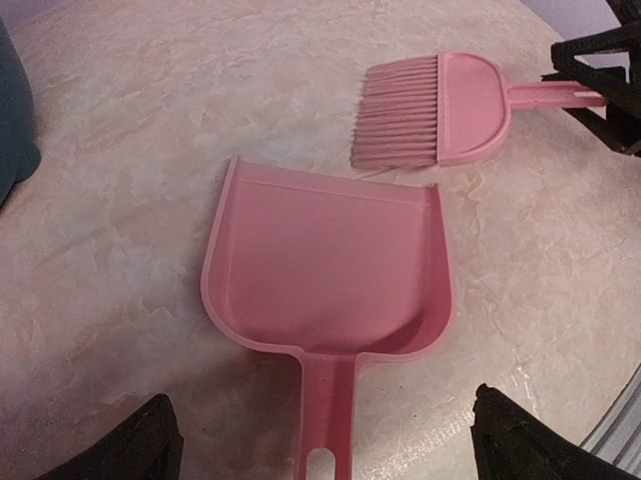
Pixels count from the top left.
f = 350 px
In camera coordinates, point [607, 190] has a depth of 275 mm.
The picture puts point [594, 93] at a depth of 163 mm.
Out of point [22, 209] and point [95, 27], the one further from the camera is point [95, 27].
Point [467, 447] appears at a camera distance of 177 mm.
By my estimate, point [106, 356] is 178 mm from the camera.
